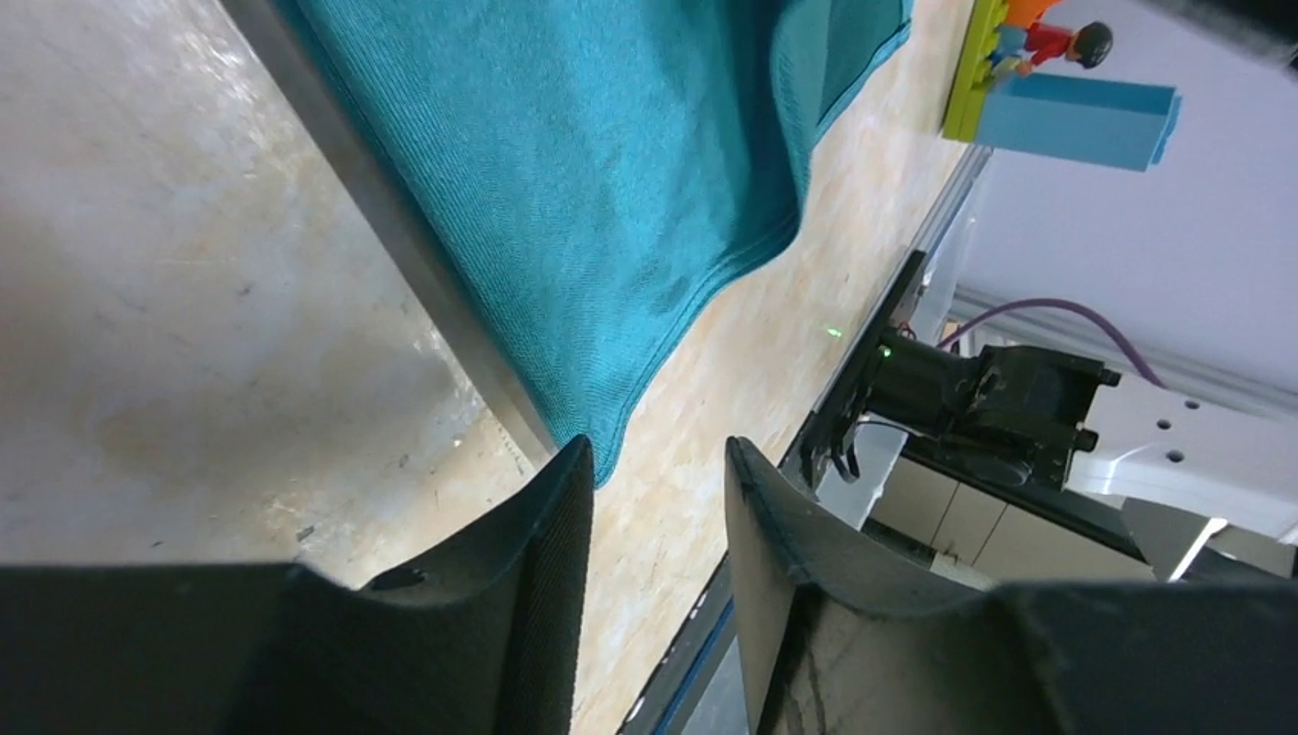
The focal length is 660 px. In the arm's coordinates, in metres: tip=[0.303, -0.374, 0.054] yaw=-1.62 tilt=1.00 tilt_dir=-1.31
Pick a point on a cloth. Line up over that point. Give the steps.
Cloth: at (593, 130)
Where the gripper would land: (554, 404)
Gap right in the picture ≈ 0.020 m
Gap up in the picture ≈ 0.062 m
Picture right, in the arm's axes = (cos(yaw), sin(yaw)) = (cos(-1.62), sin(-1.62)) = (-0.049, -0.999)
Picture up, in the arm's axes = (-sin(yaw), cos(yaw)) = (0.999, -0.049)
Move = gap right × picture right + gap up × picture up = 0.020 × (-0.049, -0.999) + 0.062 × (0.999, -0.049) = (0.061, -0.023) m
Goal = tip + move = (0.303, -0.374) + (0.061, -0.023) = (0.364, -0.397) m
Length of the move = √(0.061² + (-0.023)²) = 0.065 m
Lined up already (within 0.02 m)? 0.065 ≥ 0.02, so no
